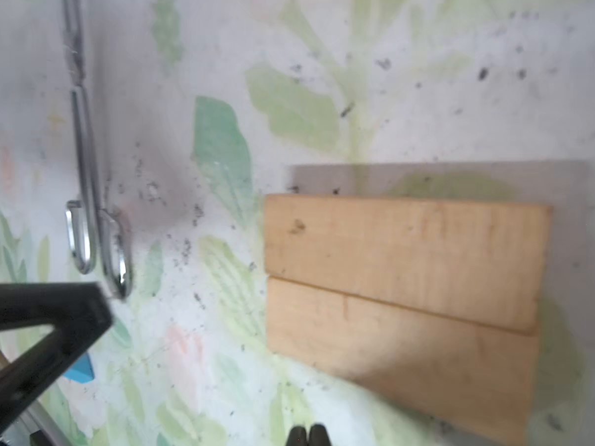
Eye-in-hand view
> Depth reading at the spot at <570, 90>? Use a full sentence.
The spot at <570, 90> is at a depth of 7.1 cm.
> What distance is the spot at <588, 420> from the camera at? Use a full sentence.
The spot at <588, 420> sits 7.0 cm from the camera.
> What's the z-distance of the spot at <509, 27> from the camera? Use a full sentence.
The camera sees the spot at <509, 27> at a depth of 7.7 cm.
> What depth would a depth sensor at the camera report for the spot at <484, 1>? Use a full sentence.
The camera sees the spot at <484, 1> at a depth of 8.0 cm.
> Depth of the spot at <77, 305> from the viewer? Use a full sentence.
The estimated depth of the spot at <77, 305> from the camera is 10.3 cm.
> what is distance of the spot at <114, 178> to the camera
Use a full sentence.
The spot at <114, 178> lies at roughly 19.8 cm from the camera.
